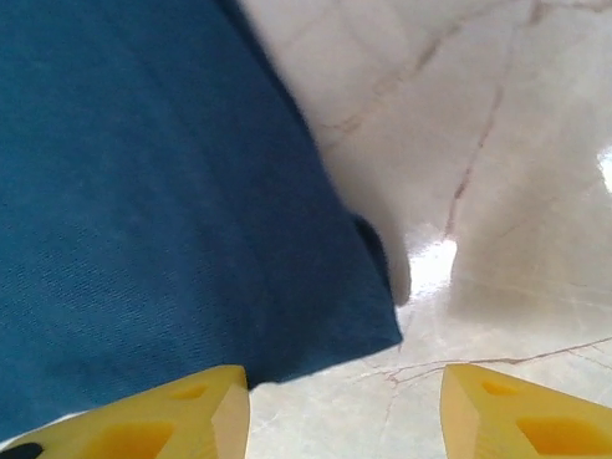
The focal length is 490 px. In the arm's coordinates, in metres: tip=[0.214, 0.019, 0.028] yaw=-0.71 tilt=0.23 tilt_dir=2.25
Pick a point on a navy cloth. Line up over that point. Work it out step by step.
Navy cloth: pixel (148, 229)
Where the gripper would land: (360, 331)
Offset right in the image ≈ -0.048 m
Offset up in the image ≈ 0.022 m
Image right, in the arm's axes = (cos(yaw), sin(yaw)) = (cos(-0.71), sin(-0.71)) = (0.758, -0.652)
Image up, in the arm's axes = (-sin(yaw), cos(yaw)) = (0.652, 0.758)
Move = offset right × image right + offset up × image up = -0.048 × (0.758, -0.652) + 0.022 × (0.652, 0.758) = (-0.022, 0.048) m
Goal = tip + move = (0.214, 0.019) + (-0.022, 0.048) = (0.192, 0.067) m
Distance to move = √((-0.022)² + 0.048²) = 0.053 m
Lined up already (within 0.02 m)? 0.053 ≥ 0.02, so no
